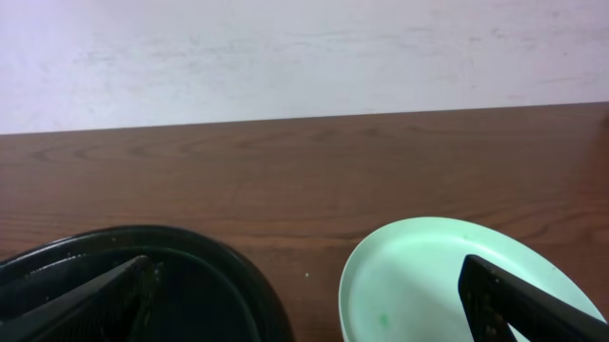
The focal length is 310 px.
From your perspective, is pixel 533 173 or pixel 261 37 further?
pixel 261 37

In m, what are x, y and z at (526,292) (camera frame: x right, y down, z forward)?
(0.055, 0.030, 0.075)

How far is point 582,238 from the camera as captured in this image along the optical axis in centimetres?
30.4

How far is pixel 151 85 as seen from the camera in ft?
1.912

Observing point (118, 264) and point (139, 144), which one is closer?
point (118, 264)

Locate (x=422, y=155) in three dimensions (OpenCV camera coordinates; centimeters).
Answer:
(18.0, -2.1, 45.8)

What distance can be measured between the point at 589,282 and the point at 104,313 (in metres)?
0.357

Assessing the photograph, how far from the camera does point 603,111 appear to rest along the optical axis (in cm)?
53.1

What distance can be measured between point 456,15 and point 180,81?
1.604 feet

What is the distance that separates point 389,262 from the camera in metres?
0.273

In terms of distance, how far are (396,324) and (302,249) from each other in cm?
11.8

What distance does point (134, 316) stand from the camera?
8.3cm

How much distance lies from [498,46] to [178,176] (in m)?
0.559

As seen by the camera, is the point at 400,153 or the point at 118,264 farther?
the point at 400,153

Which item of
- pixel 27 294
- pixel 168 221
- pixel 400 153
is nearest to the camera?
pixel 27 294

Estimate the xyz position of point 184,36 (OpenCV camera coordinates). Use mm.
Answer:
(-205, -232, 534)

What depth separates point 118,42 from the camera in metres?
0.545

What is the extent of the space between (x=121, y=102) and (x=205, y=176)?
0.968 feet

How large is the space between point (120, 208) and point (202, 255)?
173 millimetres

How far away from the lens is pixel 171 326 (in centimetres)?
25.6

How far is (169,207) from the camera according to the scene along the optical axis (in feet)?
1.309

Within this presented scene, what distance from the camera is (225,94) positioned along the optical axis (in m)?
0.583

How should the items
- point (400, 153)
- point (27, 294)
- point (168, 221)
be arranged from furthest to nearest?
point (400, 153) → point (168, 221) → point (27, 294)
